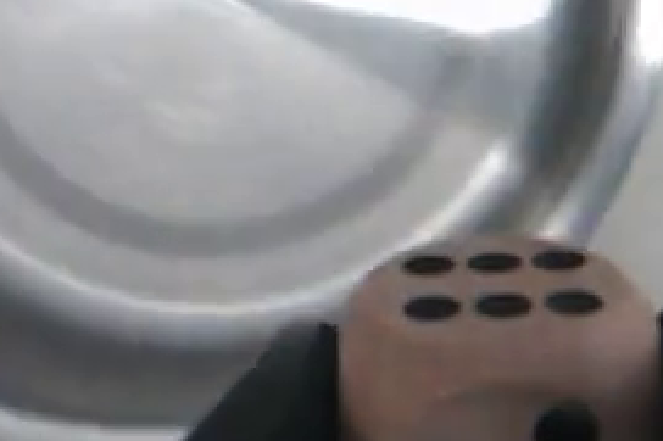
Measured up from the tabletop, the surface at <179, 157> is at 0.000 meters.
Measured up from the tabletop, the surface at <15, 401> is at 0.034 meters.
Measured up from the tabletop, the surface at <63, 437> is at 0.038 meters.
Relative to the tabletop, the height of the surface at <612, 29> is 0.038 meters.
